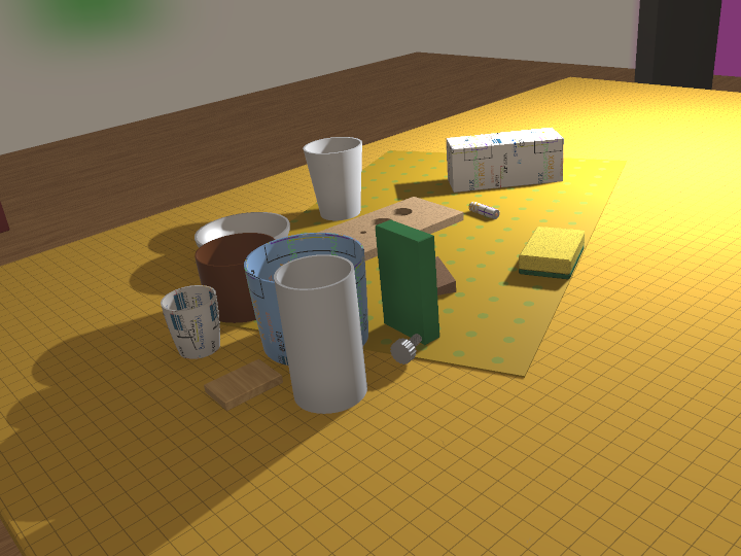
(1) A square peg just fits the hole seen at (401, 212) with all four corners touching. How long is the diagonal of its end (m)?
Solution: 0.032 m
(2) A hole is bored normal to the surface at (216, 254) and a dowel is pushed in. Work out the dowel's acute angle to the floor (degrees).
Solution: 0 deg
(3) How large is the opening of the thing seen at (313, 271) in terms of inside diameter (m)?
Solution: 0.065 m
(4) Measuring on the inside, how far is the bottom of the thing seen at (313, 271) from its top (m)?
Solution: 0.122 m
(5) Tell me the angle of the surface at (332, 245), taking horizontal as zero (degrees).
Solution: 88 deg
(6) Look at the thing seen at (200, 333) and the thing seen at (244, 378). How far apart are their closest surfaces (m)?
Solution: 0.058 m
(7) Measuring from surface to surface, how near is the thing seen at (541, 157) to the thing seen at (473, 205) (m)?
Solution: 0.081 m
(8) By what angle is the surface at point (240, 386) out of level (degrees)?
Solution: 0 deg
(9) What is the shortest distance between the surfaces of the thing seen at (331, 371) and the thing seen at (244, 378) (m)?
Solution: 0.016 m
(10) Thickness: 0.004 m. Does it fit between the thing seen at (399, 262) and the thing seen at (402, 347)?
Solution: yes
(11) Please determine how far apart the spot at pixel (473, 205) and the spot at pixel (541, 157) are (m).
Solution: 0.159 m
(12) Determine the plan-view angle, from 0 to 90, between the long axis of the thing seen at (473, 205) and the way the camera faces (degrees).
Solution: 32 deg
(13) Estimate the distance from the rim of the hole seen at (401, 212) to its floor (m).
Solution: 0.009 m
